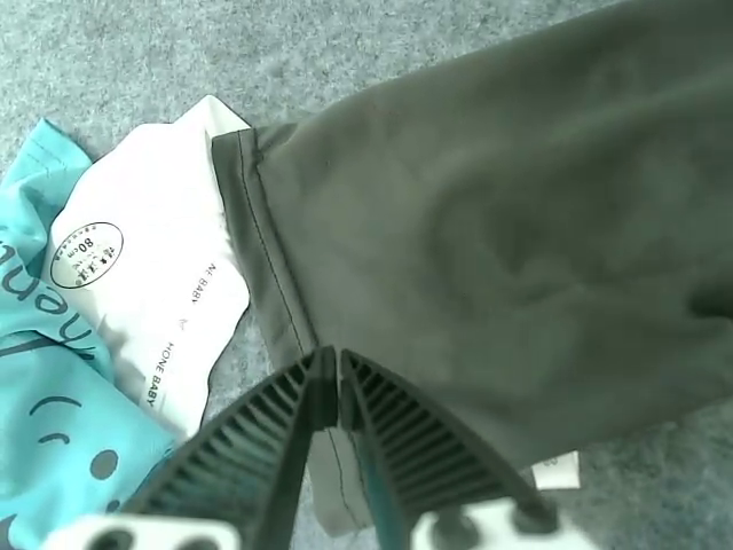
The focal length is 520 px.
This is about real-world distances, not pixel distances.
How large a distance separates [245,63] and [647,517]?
242 mm

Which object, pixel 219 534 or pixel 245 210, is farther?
pixel 245 210

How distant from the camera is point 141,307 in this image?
0.219 metres

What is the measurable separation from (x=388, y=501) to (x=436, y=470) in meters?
0.010

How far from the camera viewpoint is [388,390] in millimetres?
112

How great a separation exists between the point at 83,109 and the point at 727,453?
30.2 centimetres

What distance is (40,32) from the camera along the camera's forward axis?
0.813ft

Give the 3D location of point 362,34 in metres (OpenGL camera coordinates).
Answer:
(-0.001, 0.103, -0.221)

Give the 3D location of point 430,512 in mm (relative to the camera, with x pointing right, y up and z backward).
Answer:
(10, -36, -79)

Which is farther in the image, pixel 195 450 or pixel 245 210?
pixel 245 210

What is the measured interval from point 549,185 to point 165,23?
185 millimetres

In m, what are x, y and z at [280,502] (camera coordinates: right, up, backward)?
(-0.015, -0.039, -0.089)

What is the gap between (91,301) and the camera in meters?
0.219

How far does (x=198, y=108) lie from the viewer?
229 millimetres

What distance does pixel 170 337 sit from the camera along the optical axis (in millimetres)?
220

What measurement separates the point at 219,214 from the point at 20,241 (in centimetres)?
7.7

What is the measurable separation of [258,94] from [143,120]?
5.5 centimetres

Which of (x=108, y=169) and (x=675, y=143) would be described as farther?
(x=108, y=169)

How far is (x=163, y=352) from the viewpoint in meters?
0.220

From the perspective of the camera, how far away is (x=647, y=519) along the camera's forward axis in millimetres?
188

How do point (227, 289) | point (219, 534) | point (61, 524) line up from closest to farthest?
point (219, 534) → point (61, 524) → point (227, 289)

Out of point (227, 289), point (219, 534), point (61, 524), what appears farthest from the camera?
point (227, 289)

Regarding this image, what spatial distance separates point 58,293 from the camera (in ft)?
0.673
